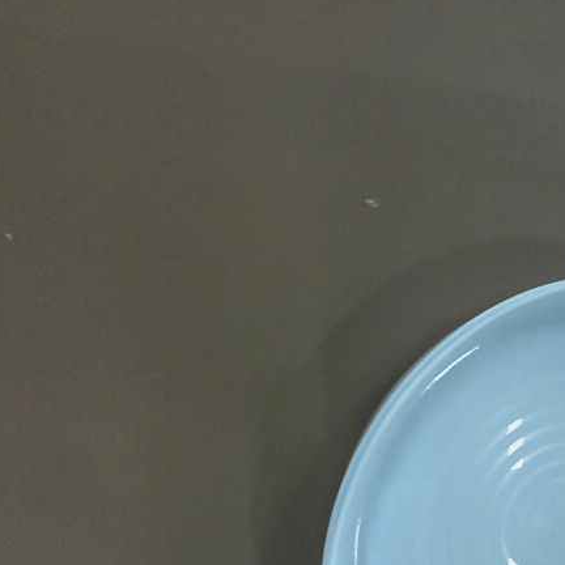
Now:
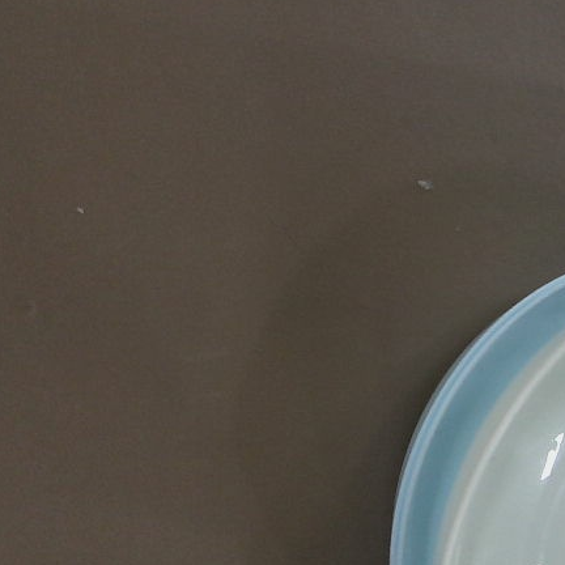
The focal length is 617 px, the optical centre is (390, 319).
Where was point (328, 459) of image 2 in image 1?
[270, 475]
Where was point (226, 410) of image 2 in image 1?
[166, 430]
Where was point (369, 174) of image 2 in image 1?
[314, 193]
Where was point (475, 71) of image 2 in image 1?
[428, 83]
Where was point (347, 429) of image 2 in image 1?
[289, 447]
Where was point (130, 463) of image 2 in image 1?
[69, 483]
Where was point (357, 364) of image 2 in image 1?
[300, 383]
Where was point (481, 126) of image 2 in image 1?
[434, 141]
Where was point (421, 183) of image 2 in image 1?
[369, 202]
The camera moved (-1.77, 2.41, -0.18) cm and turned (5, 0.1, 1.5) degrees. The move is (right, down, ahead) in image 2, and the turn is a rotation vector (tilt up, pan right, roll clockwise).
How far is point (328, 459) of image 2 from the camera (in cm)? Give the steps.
In image 1: (270, 475)
Lens distortion: small
With the camera's turn undone = (270, 475) rotated by (-5, -0.1, -1.5) degrees = (271, 537)
Parallax in y = 537 - 459 = 78 px
Pixels from centre = 537 - 319 = 218 px
Depth = (focal length · move down - pixels from centre · move ahead) / parallax = (617 · 2.41 - 218 · (-0.18)) / 78 = (1486.97 - (-39.24)) / 78 = 1526.21 / 78 = 19.6 cm
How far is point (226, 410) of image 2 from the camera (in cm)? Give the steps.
In image 1: (166, 430)
Lens distortion: small
With the camera's turn undone = (166, 430) rotated by (-5, -0.1, -1.5) degrees = (164, 493)
Parallax in y = 493 - 410 = 83 px
Pixels from centre = 493 - 319 = 174 px
Depth = (focal length · move down - pixels from centre · move ahead) / parallax = (617 · 2.41 - 174 · (-0.18)) / 83 = (1486.97 - (-31.32)) / 83 = 1518.29 / 83 = 18.3 cm
